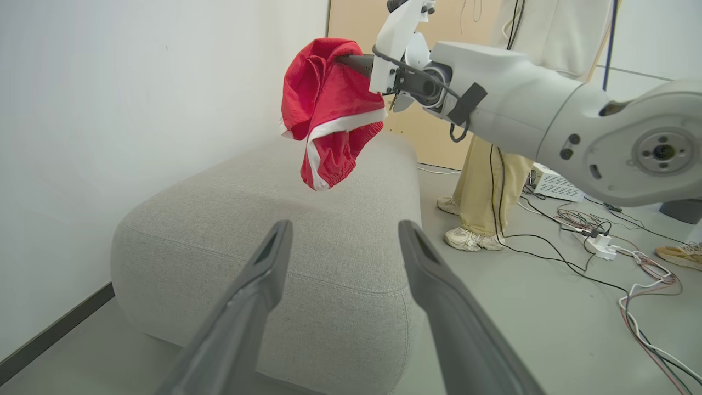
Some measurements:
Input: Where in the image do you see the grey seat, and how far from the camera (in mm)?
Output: (241, 227), 427 mm
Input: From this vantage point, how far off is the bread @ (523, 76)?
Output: not visible
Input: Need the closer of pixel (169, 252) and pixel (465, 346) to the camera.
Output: pixel (465, 346)
